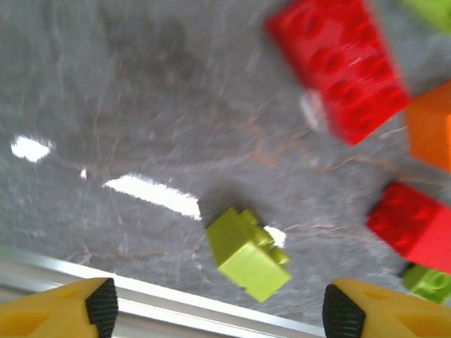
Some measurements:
To carry the red lego seen at (327, 36) over to the orange brick seen at (441, 115), should the arm head toward the left side of the frame?
=> No.
A sideways reach starts at the lime-green plastic lego brick seen at (446, 4) and ends at the red lego seen at (327, 36). Which image direction is that, left or right?
=> Left.
Does the lime-green plastic lego brick seen at (446, 4) lie within pixel columns width / 2 to width?
=> Yes.
Once the photo is flipped left to right, which side of the frame holds the orange brick seen at (441, 115), right or left?
=> Left.
